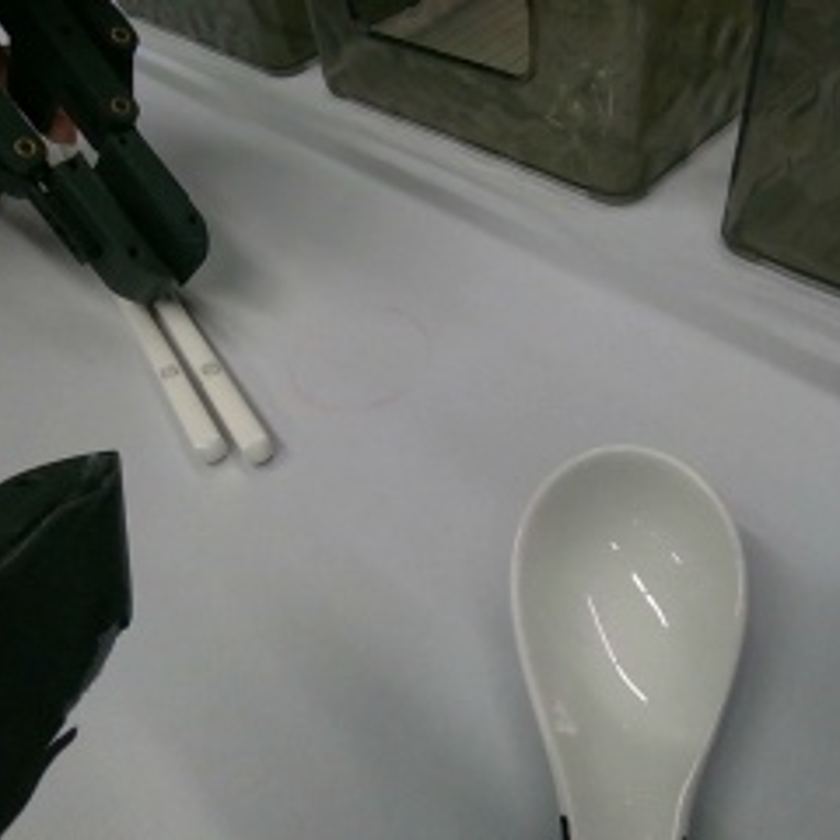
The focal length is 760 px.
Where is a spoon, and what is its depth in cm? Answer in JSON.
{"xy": [624, 603], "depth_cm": 14.8}
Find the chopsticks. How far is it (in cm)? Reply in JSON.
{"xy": [197, 386], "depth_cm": 21.4}
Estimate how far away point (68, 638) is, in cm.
7.1
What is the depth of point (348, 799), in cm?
13.8
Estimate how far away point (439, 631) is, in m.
0.156
